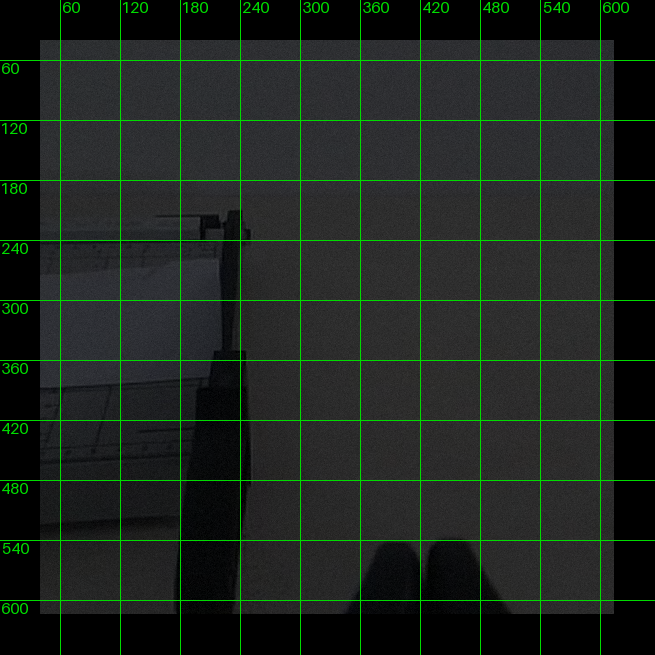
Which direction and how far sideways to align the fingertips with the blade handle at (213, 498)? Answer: 0.070 m left
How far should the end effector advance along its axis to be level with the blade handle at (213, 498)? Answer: around 0.146 m
